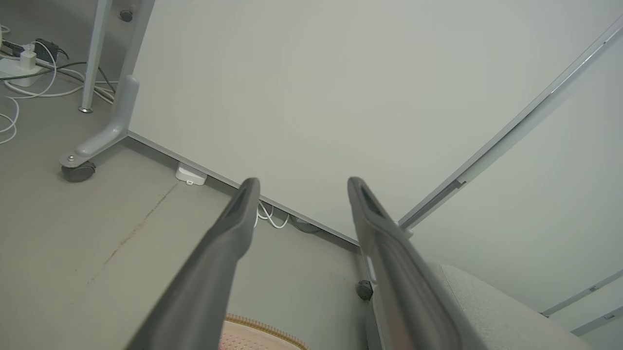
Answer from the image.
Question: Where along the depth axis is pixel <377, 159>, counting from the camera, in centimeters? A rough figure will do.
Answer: 76 centimeters

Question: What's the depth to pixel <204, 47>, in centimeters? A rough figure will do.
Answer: 59 centimeters

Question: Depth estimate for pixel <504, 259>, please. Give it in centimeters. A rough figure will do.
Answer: 101 centimeters

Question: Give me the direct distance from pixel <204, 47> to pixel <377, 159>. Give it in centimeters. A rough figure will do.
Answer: 58 centimeters

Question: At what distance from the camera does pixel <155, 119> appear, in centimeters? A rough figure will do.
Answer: 69 centimeters

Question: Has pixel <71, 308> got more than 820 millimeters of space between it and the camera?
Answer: no

